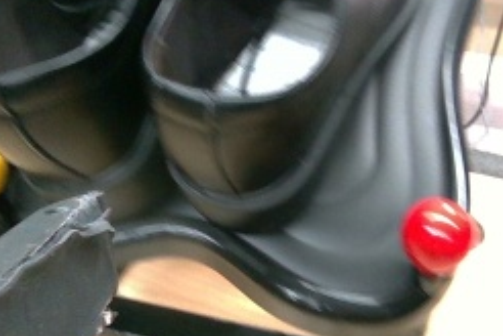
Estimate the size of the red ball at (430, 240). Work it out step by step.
Actual size ≈ 3.1 cm
Edges: (410, 261), (462, 209)
Apparent size = sqrt((462 - 410)^2 + (261 - 209)^2) = 74 px
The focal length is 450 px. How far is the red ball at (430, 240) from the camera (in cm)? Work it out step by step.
Distance = focal length * actual size / apparent size = 450 * 3.1 / 74 = 18.9 cm
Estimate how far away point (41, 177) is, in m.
0.227
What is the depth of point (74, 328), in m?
0.075
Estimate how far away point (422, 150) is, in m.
0.217
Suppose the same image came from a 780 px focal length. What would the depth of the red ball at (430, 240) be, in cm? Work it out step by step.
Distance = focal length * actual size / apparent size = 780 * 3.1 / 74 = 32.7 cm
